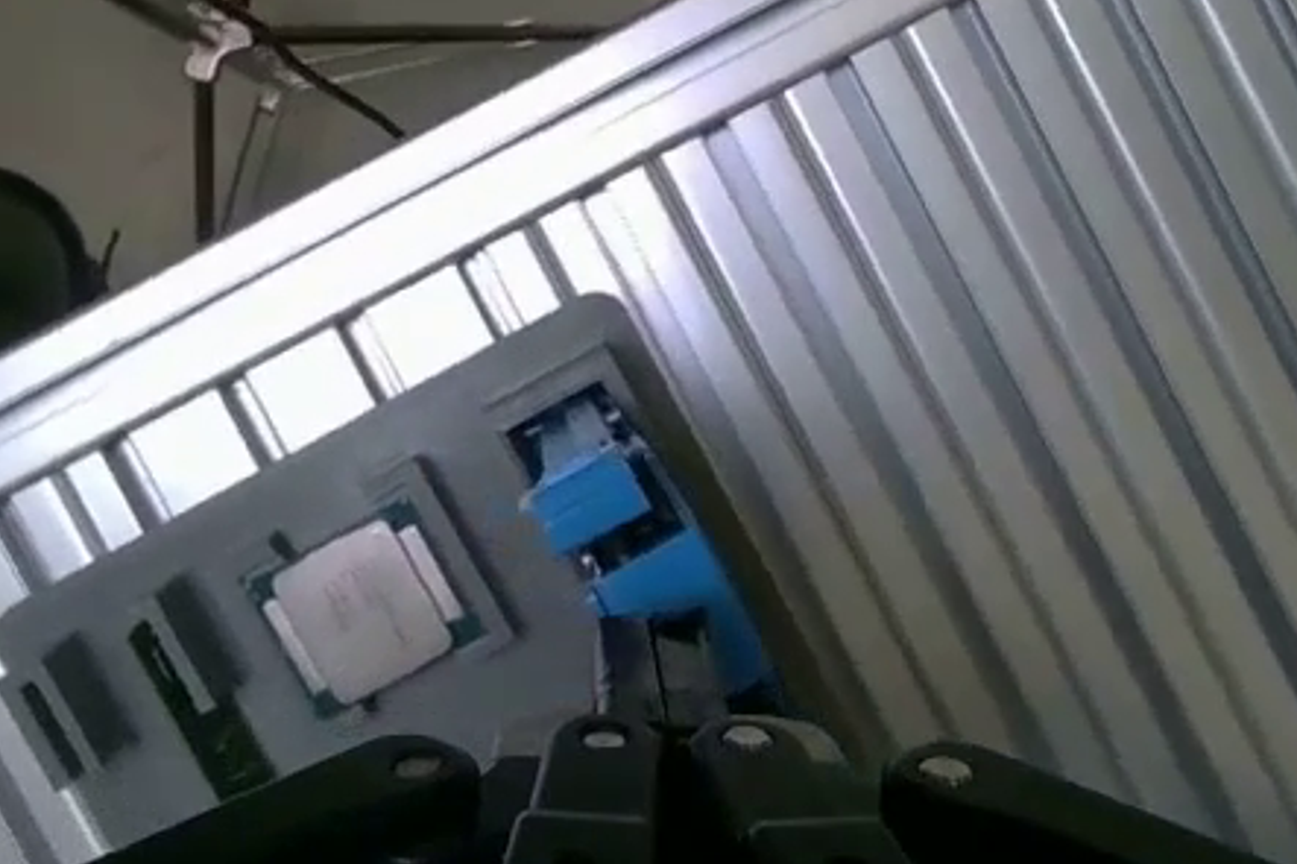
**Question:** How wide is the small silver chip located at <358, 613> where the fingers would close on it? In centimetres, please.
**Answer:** roughly 4.7 cm

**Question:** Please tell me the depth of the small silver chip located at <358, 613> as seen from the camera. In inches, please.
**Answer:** 12.5 in or so.

